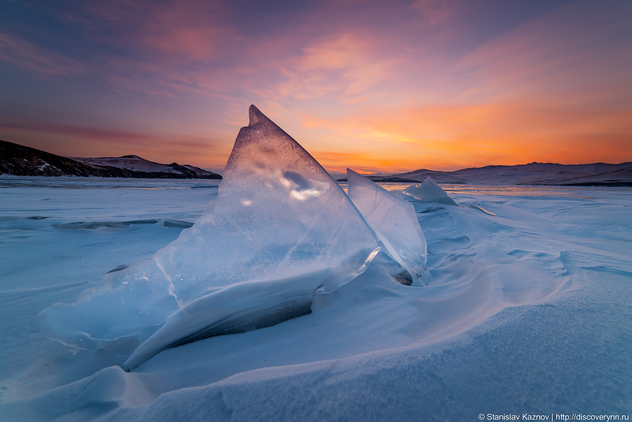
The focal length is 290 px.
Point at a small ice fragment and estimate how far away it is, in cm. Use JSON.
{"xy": [390, 221], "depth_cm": 136.5}
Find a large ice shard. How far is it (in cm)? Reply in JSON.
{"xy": [229, 257], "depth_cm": 97.4}
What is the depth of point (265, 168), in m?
1.062
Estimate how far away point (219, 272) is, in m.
0.934
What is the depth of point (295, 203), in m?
1.070
